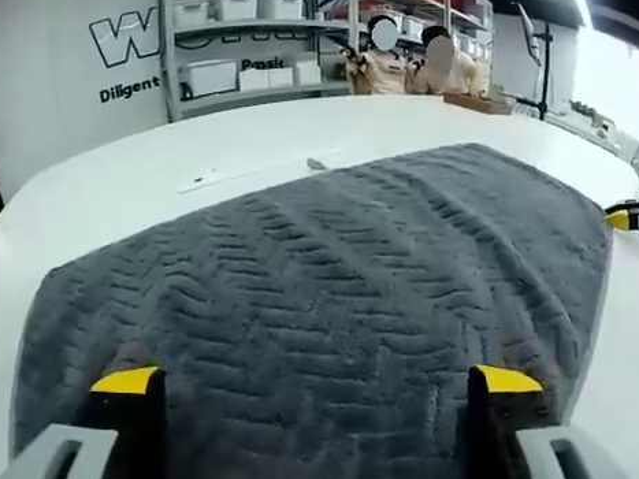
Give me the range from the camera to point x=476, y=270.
20.0 cm
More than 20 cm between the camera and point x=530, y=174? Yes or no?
Yes
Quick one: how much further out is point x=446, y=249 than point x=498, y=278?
3.1 cm
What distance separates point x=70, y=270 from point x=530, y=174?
63.7 cm
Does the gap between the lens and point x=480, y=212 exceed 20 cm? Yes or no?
Yes
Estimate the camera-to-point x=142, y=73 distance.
177.6 cm
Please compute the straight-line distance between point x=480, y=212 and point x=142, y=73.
259.6 cm
